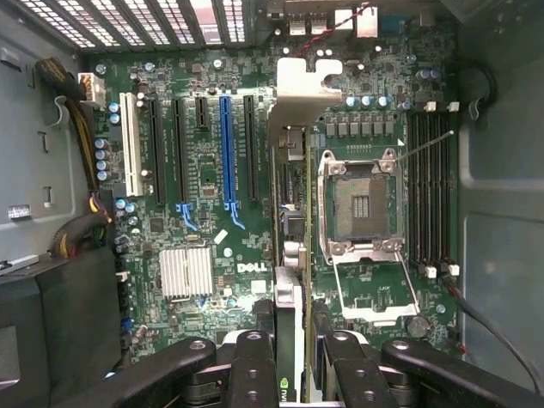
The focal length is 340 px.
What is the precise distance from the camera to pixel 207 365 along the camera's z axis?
0.09 meters

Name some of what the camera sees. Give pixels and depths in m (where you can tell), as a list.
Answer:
- open CPU socket (363, 204): 0.303 m
- gpu (290, 255)
- heatsink (186, 272): 0.296 m

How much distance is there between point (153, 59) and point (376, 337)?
32.0 centimetres

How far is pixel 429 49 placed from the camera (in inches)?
11.79

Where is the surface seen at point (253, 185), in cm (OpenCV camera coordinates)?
(-1.6, -1.6, 29.5)

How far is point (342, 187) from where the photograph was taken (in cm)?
30.1

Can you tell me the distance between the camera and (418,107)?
28.7 cm

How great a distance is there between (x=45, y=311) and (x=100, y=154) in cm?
14.4

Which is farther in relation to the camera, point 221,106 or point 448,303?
point 448,303

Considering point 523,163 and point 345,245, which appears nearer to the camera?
point 523,163

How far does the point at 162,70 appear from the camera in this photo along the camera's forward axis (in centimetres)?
29.2

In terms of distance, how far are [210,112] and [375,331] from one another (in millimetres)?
249

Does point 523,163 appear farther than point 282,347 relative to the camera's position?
Yes

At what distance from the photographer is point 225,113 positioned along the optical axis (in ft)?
0.94

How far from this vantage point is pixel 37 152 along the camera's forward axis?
22.8 centimetres

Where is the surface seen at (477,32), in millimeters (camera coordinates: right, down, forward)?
(166, -139, 273)

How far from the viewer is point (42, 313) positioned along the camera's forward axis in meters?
0.19

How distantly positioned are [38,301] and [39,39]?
18.0cm
